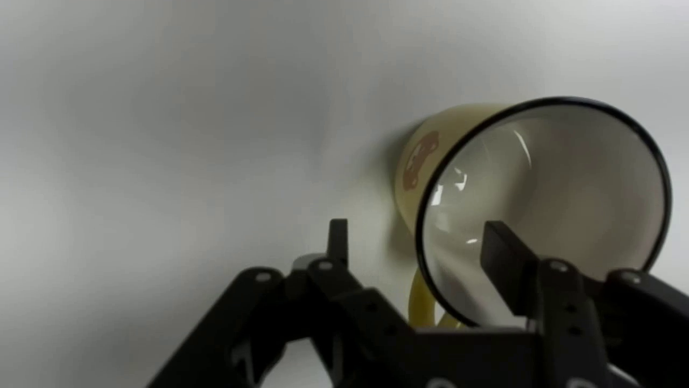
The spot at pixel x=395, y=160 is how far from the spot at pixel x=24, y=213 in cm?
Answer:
around 20.4 cm
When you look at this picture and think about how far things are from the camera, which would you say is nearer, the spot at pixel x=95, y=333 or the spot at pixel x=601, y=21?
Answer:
the spot at pixel x=601, y=21
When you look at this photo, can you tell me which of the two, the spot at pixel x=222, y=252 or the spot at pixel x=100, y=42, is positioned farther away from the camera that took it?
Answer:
the spot at pixel x=222, y=252
